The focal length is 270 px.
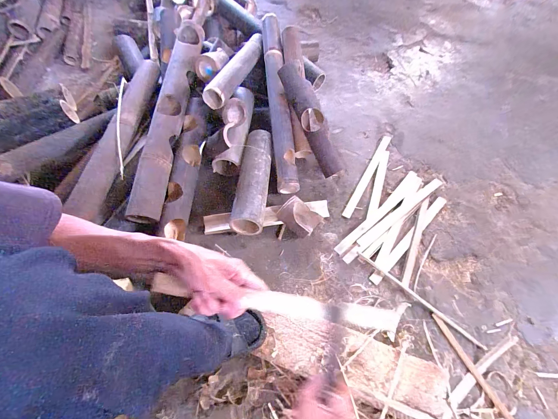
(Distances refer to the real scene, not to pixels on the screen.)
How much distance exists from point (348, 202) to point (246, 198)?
0.304 m

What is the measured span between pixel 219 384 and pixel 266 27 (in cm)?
100.9

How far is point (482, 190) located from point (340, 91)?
1.849 ft

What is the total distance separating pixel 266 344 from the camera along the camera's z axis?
54.2cm

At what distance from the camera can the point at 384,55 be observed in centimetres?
110.0

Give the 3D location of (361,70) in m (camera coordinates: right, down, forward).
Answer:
(0.320, -0.541, 1.056)

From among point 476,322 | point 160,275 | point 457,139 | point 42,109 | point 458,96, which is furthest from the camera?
point 458,96

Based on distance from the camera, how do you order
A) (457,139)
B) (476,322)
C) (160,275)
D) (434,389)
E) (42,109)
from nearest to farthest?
(160,275) < (434,389) < (476,322) < (42,109) < (457,139)

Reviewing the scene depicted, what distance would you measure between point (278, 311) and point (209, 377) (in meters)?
0.316

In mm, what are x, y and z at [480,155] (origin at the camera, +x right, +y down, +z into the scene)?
(625, -167, 845)

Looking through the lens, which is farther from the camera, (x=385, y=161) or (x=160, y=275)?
(x=385, y=161)

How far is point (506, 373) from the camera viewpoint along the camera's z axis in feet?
1.906

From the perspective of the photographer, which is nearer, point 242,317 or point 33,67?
point 242,317

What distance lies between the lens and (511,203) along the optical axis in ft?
2.545

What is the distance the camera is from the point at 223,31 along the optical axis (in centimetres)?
107.9

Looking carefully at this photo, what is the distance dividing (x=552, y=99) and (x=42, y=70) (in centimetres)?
190.3

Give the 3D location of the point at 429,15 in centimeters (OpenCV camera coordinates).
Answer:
(68.5, -87.9, 124.4)

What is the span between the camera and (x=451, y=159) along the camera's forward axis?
0.848m

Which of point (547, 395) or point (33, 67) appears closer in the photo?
point (547, 395)

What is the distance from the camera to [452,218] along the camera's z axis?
0.752 m

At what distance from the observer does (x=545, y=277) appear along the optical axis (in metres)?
0.676

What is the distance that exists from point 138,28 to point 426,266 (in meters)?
1.421

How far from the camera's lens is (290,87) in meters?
0.806
